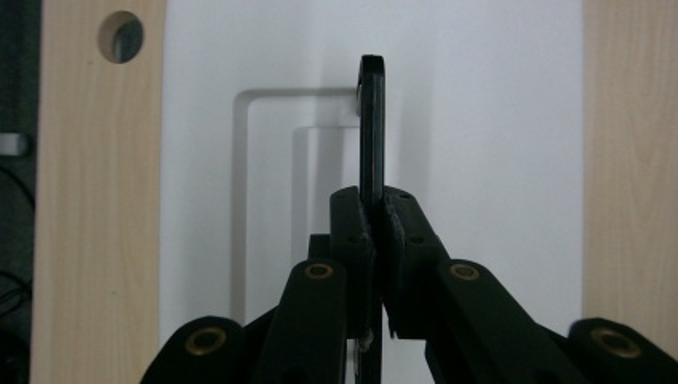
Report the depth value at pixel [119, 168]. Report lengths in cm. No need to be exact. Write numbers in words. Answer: Thirty-three centimetres
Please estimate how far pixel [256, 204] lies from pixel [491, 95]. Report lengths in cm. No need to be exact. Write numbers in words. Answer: Twenty-one centimetres
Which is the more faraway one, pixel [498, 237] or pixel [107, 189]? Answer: Pixel [107, 189]
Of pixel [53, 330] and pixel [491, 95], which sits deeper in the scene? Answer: Pixel [53, 330]
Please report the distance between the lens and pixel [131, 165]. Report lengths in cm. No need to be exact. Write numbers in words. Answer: Thirty-two centimetres
